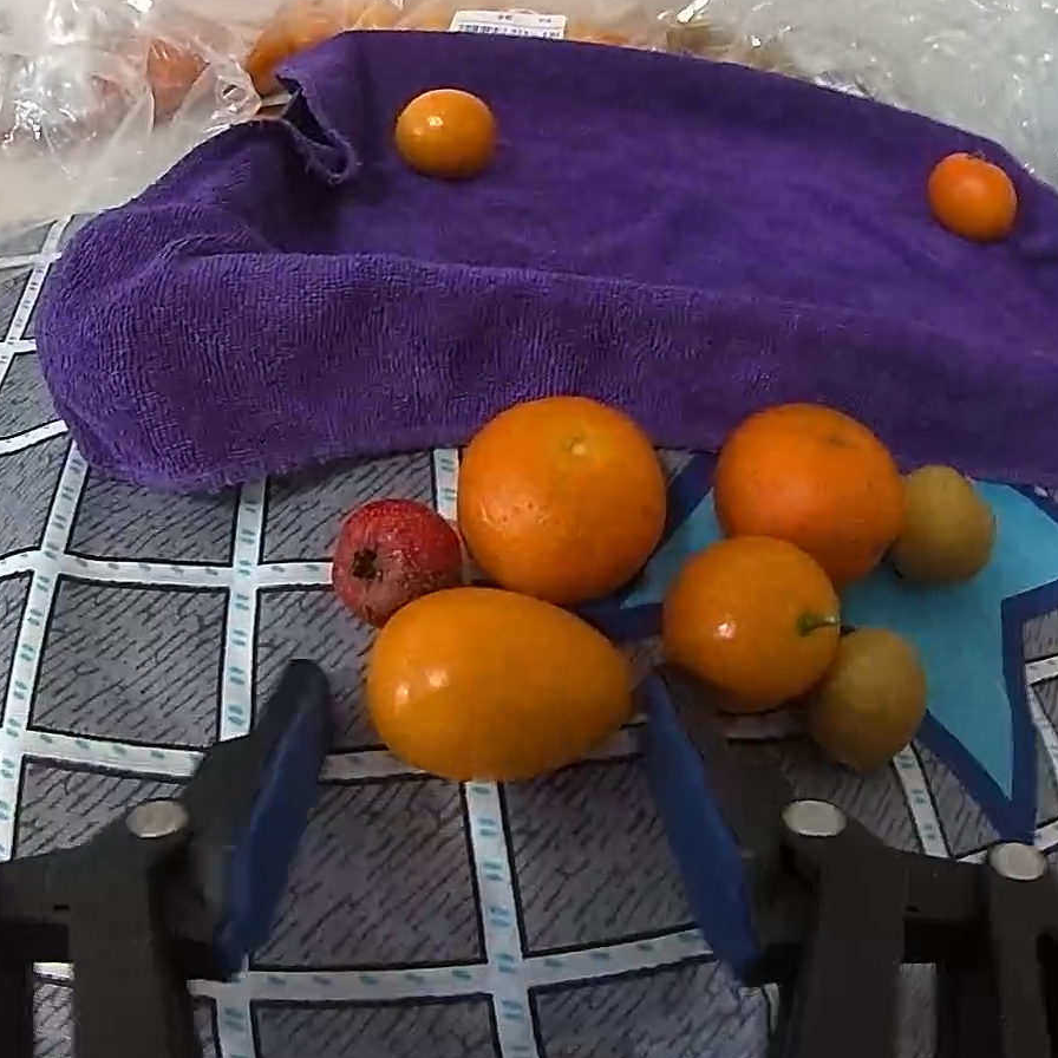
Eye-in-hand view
**Question:** Is the oval orange fruit located at (497, 685) small enough across to fit between gripper fingers set to 2in? Yes or no?
**Answer:** yes

**Question:** Express, in the camera's frame, the shift needed to bring the red fruit located at (397, 561) to the location of the oval orange fruit located at (497, 685): left/right, up/down, forward/back.
**Answer:** right by 0.7in, down by 0.6in, back by 1.0in

